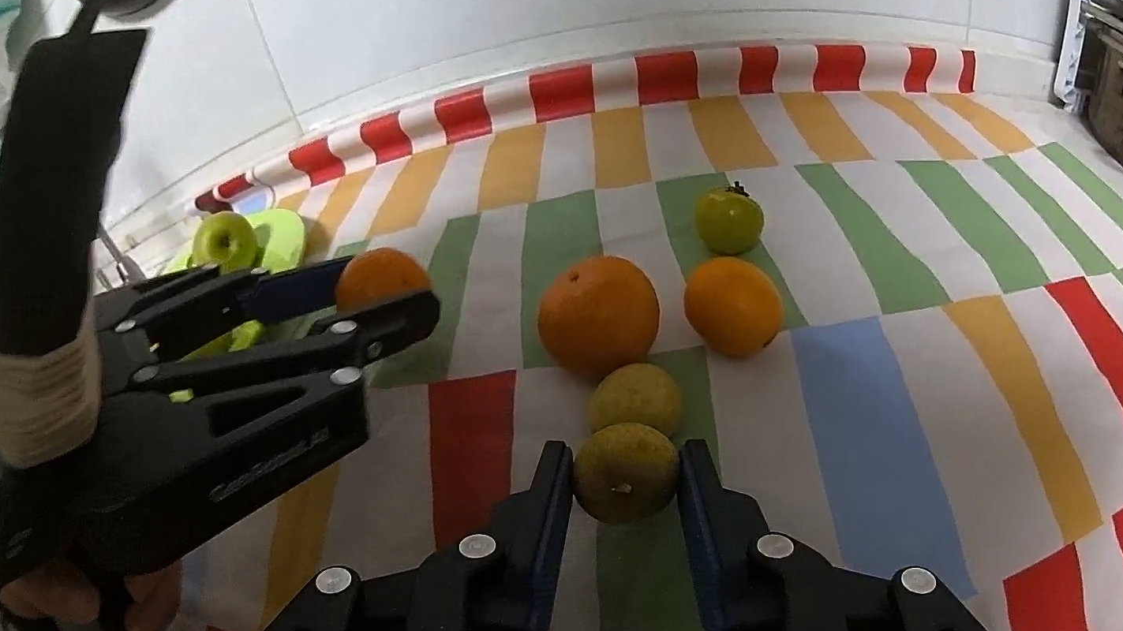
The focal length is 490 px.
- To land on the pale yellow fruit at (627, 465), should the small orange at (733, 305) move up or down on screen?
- Down.
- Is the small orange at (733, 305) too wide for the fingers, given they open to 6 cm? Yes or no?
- No.
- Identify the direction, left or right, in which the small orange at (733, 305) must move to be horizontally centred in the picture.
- Left.
